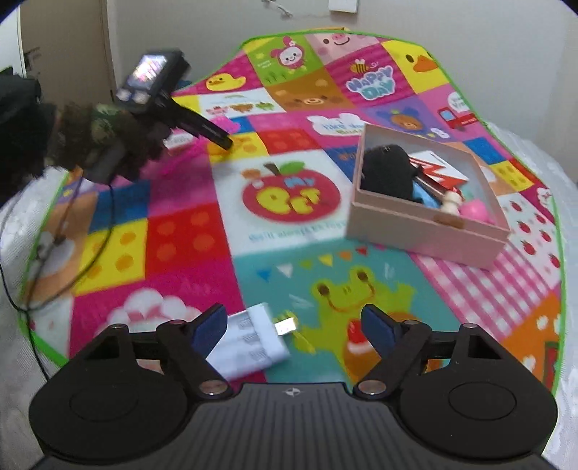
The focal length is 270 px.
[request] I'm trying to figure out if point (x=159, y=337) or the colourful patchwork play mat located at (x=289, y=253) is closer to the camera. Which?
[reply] Point (x=159, y=337), it seems.
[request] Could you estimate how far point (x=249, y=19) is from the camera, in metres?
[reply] 1.075m.
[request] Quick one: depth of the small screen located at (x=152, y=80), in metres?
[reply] Depth: 0.235m.
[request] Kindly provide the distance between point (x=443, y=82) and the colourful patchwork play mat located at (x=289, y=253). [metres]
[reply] roughly 0.739m
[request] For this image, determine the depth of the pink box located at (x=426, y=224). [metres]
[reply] Maybe 0.259m.
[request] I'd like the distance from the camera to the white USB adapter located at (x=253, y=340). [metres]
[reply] Maybe 0.206m.
